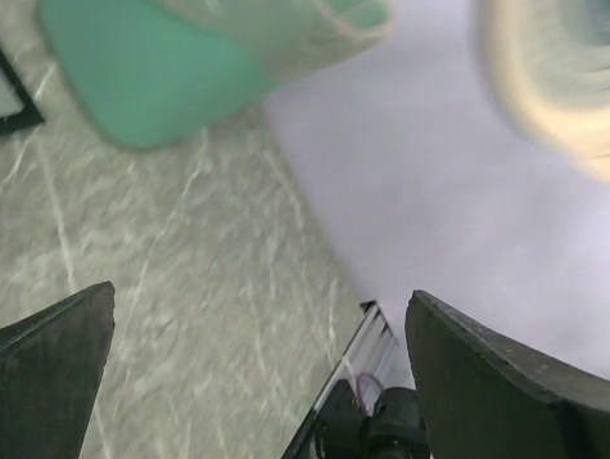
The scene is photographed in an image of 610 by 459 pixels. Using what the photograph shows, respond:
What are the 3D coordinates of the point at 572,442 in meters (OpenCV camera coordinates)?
(0.035, 0.028, 0.066)

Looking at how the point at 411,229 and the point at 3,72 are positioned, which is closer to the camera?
the point at 3,72

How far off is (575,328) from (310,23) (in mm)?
625

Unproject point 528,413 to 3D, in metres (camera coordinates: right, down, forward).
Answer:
(0.034, 0.028, 0.077)

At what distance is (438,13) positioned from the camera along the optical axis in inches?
26.11

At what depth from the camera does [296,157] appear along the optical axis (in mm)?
790

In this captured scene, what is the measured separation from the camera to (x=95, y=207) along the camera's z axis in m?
0.459

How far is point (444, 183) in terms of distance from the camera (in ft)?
2.428

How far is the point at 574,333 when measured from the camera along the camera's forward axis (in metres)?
0.753

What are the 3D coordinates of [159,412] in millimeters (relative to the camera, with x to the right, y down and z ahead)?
(-132, 165, 445)

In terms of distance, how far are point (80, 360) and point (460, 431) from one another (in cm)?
9.0

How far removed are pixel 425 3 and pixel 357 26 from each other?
0.223 meters

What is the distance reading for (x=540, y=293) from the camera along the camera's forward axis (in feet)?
2.461

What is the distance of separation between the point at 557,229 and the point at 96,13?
625 mm

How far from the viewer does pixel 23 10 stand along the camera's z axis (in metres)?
0.462

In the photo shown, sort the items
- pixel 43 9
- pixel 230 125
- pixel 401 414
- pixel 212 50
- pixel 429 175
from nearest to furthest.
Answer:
1. pixel 212 50
2. pixel 43 9
3. pixel 401 414
4. pixel 230 125
5. pixel 429 175

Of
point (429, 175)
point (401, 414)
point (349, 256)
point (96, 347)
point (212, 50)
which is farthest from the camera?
point (349, 256)

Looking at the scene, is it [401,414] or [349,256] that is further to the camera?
[349,256]

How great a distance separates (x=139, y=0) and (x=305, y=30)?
5.46 inches

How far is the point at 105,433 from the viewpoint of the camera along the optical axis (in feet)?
1.297

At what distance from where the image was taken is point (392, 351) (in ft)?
2.805

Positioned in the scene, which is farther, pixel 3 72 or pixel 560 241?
pixel 560 241

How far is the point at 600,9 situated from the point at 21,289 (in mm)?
415
